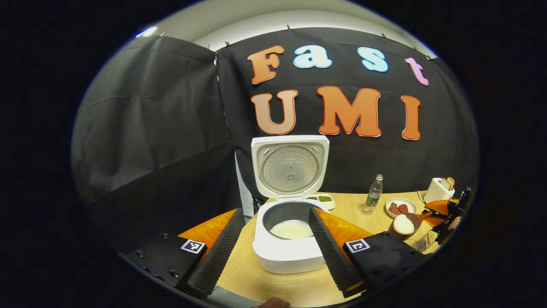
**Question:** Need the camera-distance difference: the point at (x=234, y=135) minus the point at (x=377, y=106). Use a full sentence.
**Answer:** Along the optical axis, the point at (x=234, y=135) is offset behind the point at (x=377, y=106) by 49.6cm.

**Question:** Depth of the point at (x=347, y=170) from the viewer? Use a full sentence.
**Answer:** The distance between the lens and the point at (x=347, y=170) is 71.9cm.

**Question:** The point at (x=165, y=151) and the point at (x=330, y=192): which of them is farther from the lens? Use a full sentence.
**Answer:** Between the point at (x=165, y=151) and the point at (x=330, y=192), the greater distance from the camera belongs to the point at (x=330, y=192).

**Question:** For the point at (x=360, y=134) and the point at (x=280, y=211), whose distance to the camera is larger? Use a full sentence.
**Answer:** Between the point at (x=360, y=134) and the point at (x=280, y=211), the greater distance from the camera belongs to the point at (x=360, y=134).

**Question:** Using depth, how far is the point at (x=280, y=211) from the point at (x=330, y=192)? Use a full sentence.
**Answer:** The Euclidean distance from the point at (x=280, y=211) to the point at (x=330, y=192) measures 47.3cm.

